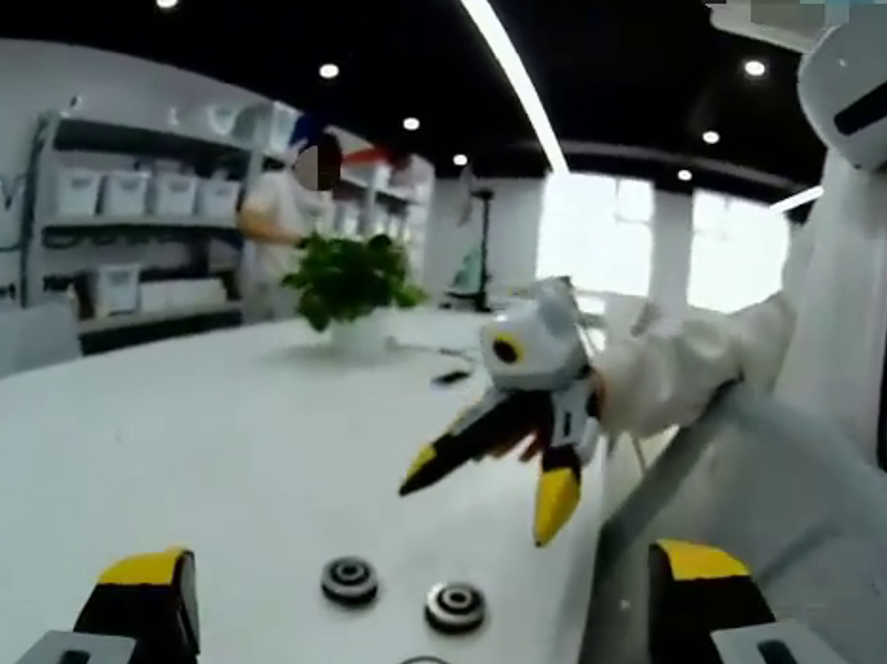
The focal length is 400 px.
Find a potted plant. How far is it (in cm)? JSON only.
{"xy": [350, 280], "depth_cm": 90.2}
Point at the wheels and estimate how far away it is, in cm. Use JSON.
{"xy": [350, 579], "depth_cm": 25.8}
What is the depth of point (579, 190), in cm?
470.5
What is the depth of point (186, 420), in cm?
53.4
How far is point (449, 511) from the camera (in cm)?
38.7
